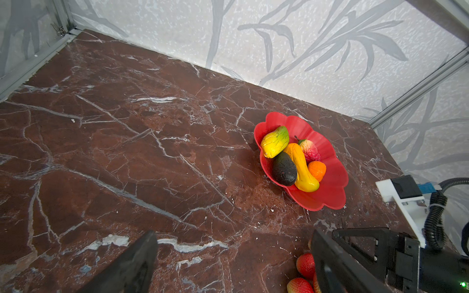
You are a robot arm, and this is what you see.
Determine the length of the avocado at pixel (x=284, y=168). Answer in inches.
2.8 in
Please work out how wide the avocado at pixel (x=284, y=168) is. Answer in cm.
4.9 cm
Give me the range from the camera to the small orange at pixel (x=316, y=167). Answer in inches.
15.6 in
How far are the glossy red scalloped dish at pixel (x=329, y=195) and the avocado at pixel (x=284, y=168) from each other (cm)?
13.1 cm
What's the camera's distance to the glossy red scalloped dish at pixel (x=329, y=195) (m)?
0.372 m
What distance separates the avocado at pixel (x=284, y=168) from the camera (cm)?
34.4 cm
